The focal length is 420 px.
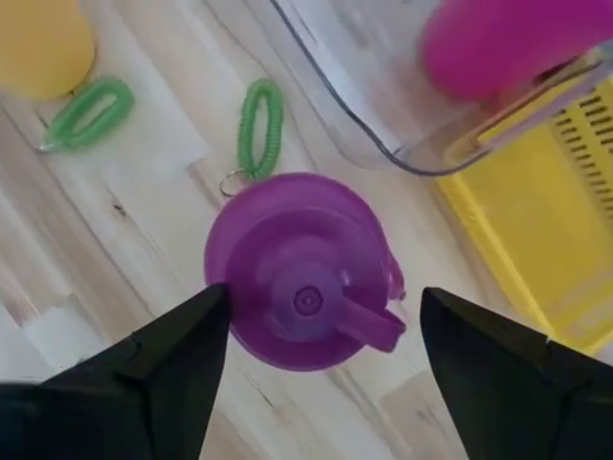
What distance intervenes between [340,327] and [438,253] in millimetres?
218

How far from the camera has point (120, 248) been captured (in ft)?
0.913

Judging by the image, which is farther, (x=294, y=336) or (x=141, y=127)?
(x=141, y=127)

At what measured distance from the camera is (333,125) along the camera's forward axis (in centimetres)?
29.0

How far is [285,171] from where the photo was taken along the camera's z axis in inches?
11.33

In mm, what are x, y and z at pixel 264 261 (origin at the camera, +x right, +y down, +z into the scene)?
(-11, 8, 110)

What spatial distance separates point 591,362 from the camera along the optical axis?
6.7cm

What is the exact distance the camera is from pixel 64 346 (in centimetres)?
27.8

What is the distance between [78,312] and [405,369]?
23.6 cm

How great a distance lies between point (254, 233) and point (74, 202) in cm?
21.5

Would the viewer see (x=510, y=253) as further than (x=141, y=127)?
Yes

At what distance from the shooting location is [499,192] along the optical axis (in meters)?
0.305

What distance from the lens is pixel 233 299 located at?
0.111m

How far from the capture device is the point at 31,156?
26.8 cm

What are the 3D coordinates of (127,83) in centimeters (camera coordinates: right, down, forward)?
(-12.0, -9.8, 27.2)

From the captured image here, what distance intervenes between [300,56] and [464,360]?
0.249 metres

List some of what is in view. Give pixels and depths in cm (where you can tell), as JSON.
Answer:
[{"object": "purple bottle", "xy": [300, 288], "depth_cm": 10.5}, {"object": "small yellow bin", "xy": [570, 219], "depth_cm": 31.1}, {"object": "clear tray", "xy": [391, 115]}]

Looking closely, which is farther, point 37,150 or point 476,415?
point 37,150
